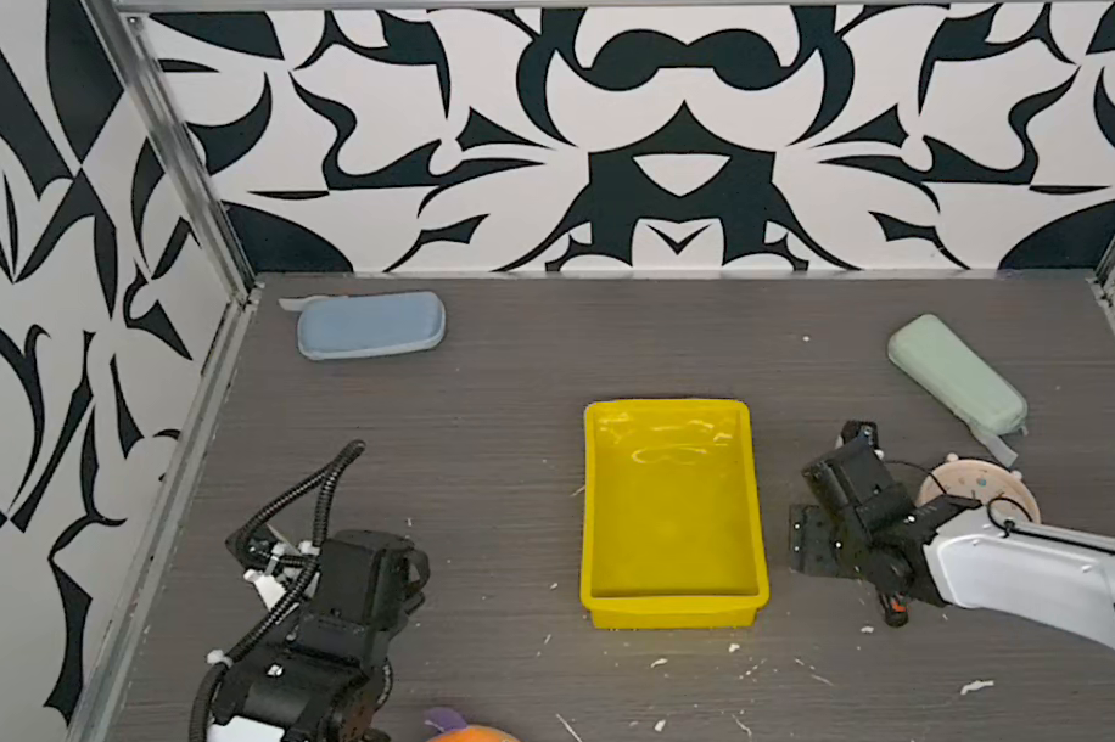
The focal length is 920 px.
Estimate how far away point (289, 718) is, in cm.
55.4
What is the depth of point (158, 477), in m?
1.097
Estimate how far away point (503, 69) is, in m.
1.054
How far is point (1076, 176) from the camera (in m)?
1.168
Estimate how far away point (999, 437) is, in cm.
104.3
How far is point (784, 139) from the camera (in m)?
1.126
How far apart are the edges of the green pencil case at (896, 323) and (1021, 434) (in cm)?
19.6
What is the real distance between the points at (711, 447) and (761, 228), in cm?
33.6
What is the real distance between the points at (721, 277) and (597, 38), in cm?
38.6
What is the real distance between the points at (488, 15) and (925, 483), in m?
0.692
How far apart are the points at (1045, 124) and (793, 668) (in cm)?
71.0
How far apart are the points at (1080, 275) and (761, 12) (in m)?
0.598
